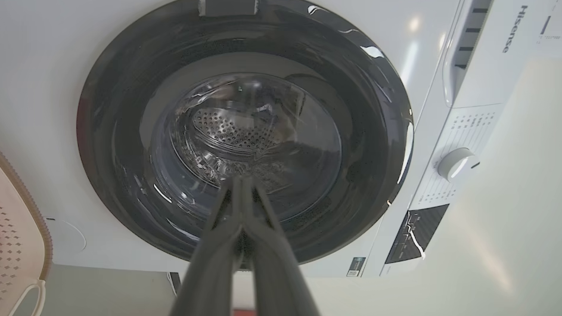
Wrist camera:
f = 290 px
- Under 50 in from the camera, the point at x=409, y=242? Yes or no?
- yes
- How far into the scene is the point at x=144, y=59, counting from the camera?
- The depth is 13.0 in.
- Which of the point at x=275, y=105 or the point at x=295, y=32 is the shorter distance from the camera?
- That would be the point at x=295, y=32.
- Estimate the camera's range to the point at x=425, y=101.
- 16.5 in.
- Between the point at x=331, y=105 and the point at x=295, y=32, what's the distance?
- Best guess: 4.6 in.
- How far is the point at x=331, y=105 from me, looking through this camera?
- Close to 15.8 in.
